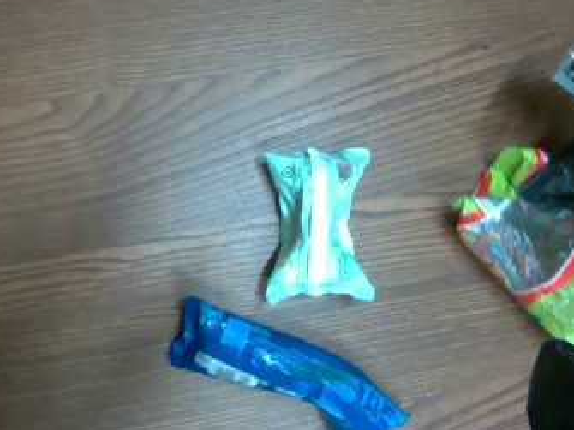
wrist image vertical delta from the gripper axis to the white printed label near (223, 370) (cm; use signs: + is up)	-23
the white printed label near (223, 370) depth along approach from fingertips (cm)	23
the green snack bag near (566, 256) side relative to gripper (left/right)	right
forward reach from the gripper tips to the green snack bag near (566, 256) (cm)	29
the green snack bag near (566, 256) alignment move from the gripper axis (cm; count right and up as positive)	[27, -18]
